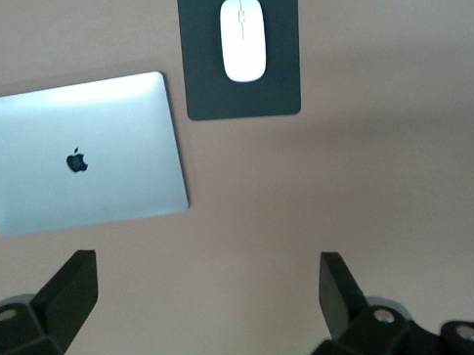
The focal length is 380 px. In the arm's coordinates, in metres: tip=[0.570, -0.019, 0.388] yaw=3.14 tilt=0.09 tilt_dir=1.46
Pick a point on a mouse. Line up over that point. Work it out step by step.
Mouse: at (242, 33)
Spot straight below the gripper: (227, 122)
Error right in the picture ≈ 0.025 m
Error up in the picture ≈ 0.124 m
Picture right, in the arm's axes = (cos(yaw), sin(yaw)) = (cos(3.14), sin(3.14)) = (-1.000, 0.002)
Picture up, in the arm's axes = (-sin(yaw), cos(yaw)) = (-0.002, -1.000)
Move = error right × picture right + error up × picture up = 0.025 × (-1.000, 0.002) + 0.124 × (-0.002, -1.000) = (-0.025, -0.124) m
Goal = tip + move = (0.570, -0.019) + (-0.025, -0.124) = (0.545, -0.143) m
Distance to move = √((-0.025)² + (-0.124)²) = 0.126 m
Lined up to begin with (within 0.02 m)? 0.126 ≥ 0.02, so no
